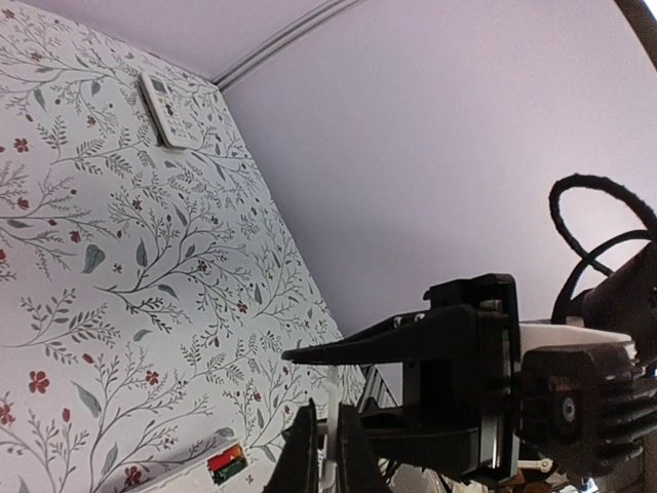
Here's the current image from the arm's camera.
<question>What is the distance between the spot at (359, 205) and the spot at (516, 372), measured point to point?
1: 284 mm 2: 574 mm</question>
<answer>2</answer>
<question>What's the distance between the spot at (252, 467) and the spot at (216, 316)?
1: 170 mm 2: 321 mm</question>
<answer>1</answer>
<question>how far away is the spot at (379, 214) from the camera in this shot
1: 685 mm 2: 1364 mm</question>
<answer>1</answer>
